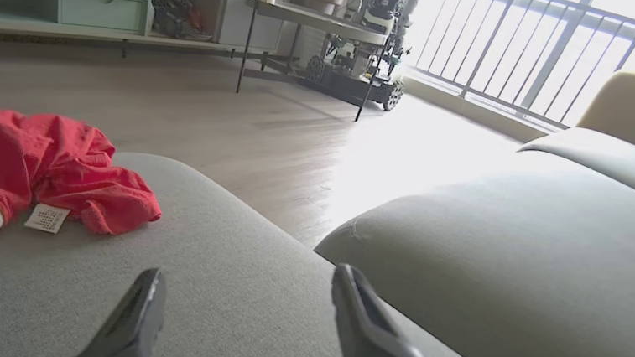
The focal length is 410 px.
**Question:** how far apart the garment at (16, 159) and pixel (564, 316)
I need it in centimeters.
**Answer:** 58

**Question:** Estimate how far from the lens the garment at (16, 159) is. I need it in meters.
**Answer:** 0.31

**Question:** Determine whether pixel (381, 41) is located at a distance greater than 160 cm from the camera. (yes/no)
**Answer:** yes

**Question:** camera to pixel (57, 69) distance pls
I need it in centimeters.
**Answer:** 185

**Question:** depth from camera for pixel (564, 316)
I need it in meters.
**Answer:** 0.50

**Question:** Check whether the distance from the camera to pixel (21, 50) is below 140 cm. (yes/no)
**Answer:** no

